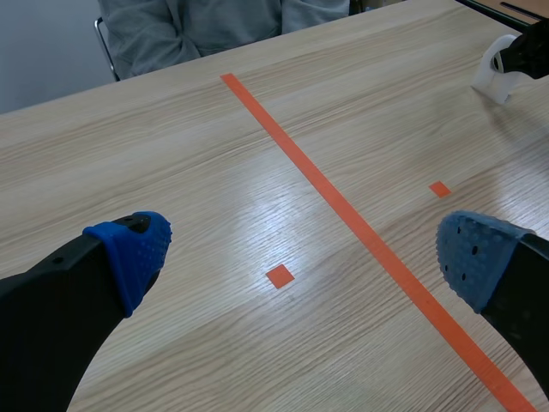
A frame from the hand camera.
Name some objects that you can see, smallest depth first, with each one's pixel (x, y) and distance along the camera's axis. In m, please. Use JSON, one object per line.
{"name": "orange tape strip", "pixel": [505, 392], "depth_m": 0.270}
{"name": "orange tape square", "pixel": [280, 276], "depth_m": 0.326}
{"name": "orange tape square", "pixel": [442, 190], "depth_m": 0.391}

